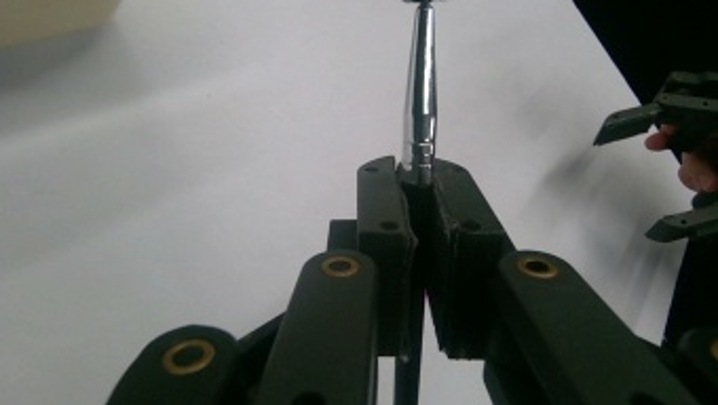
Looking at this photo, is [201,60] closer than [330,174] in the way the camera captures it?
Yes

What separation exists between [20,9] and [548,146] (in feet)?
1.049

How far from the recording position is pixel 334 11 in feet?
0.827

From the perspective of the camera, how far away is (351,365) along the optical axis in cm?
5.5

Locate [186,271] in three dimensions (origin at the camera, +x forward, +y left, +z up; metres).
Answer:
(0.161, 0.060, -0.024)

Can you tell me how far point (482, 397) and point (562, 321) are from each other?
180mm

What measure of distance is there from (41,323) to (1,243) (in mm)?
26

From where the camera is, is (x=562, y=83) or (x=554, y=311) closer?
(x=554, y=311)

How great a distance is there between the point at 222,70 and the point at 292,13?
0.192 ft

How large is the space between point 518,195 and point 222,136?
19.5cm

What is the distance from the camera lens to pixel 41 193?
0.143 meters

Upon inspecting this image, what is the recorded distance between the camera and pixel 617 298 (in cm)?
32.6

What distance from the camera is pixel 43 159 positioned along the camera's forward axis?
146 mm

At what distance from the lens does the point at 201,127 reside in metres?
0.182

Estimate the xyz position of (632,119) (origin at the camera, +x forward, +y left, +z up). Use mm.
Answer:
(292, -177, 54)

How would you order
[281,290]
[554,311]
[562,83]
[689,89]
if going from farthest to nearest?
1. [562,83]
2. [689,89]
3. [281,290]
4. [554,311]

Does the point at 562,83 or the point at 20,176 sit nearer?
the point at 20,176

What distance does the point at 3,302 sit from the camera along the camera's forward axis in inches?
5.09

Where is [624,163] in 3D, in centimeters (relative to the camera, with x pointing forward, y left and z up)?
(40.9, -24.0, 3.5)

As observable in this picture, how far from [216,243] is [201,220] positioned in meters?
0.010

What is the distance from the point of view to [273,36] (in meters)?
0.220

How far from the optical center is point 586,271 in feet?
1.031

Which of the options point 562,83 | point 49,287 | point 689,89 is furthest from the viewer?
point 562,83
